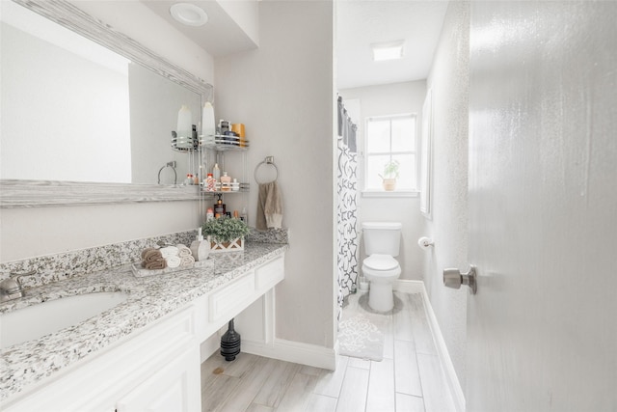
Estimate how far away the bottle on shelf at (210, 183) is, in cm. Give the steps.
Edge pixels: (210, 173), (210, 191)
Actual span ≈ 12.3 cm
Apparent span = 191 - 173 = 18 px
Focal length ≈ 260 px
Depth = focal length · actual span / apparent span = 260 · 12.3 / 18 = 177.7 cm
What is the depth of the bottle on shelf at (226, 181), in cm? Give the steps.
Edge pixels: (225, 171), (225, 191)
Actual span ≈ 13.4 cm
Apparent span = 191 - 171 = 20 px
Depth = focal length · actual span / apparent span = 260 · 13.4 / 20 = 174.2 cm
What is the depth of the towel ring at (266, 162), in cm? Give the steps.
Edge pixels: (266, 156), (266, 182)
Actual span ≈ 18.7 cm
Apparent span = 182 - 156 = 26 px
Depth = focal length · actual span / apparent span = 260 · 18.7 / 26 = 187.0 cm
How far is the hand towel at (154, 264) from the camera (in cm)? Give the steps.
Edge pixels: (142, 265), (166, 263)
Actual span ≈ 10.6 cm
Apparent span = √((166 - 142)² + (265 - 263)²) = 24 px
Depth = focal length · actual span / apparent span = 260 · 10.6 / 24 = 114.8 cm
